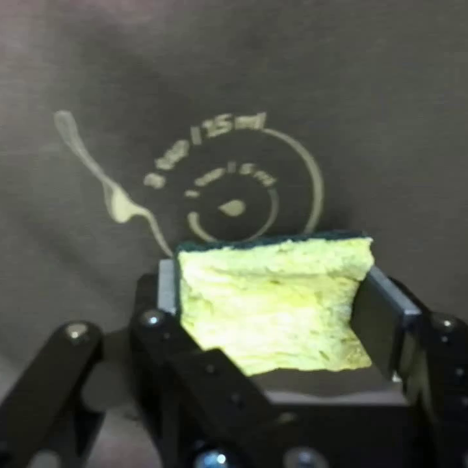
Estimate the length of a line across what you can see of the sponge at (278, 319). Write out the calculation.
Real span ≈ 4.3 cm
Edges: (274, 242), (281, 369)
Apparent span = √((281 − 274)² + (369 − 242)²) = 127 px
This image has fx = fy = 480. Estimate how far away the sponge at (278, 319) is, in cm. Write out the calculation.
Depth = focal length × real span / apparent span = 480 × 4.3 / 127 = 16.3 cm
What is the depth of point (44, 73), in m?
0.140
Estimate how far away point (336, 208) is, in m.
0.161
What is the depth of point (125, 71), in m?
0.139
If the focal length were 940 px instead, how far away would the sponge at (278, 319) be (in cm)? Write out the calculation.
Depth = focal length × real span / apparent span = 940 × 4.3 / 127 = 31.8 cm
